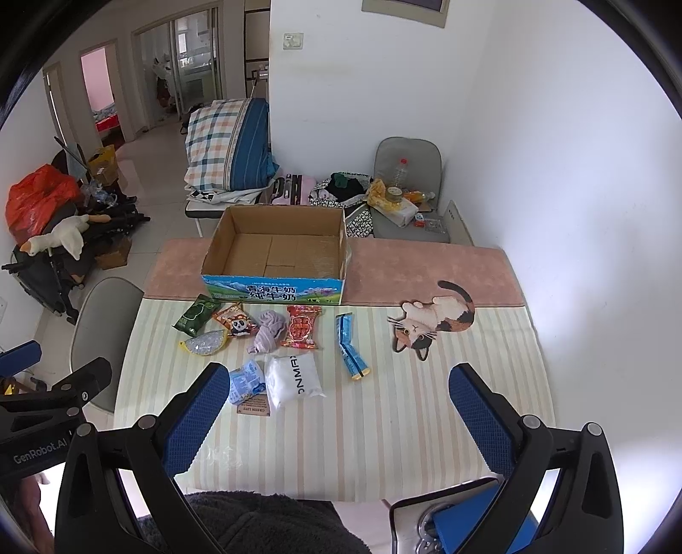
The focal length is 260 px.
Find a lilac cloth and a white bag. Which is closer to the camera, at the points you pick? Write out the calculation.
Lilac cloth: at (268, 328), depth ~ 57.2 cm
White bag: at (294, 380), depth ~ 49.4 cm
Comparison: 49.4 < 57.2
Closer: white bag
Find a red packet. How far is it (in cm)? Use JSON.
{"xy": [303, 327], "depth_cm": 59.1}
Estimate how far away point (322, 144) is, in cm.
126.4
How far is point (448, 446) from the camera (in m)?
0.484
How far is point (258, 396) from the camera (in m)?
0.519
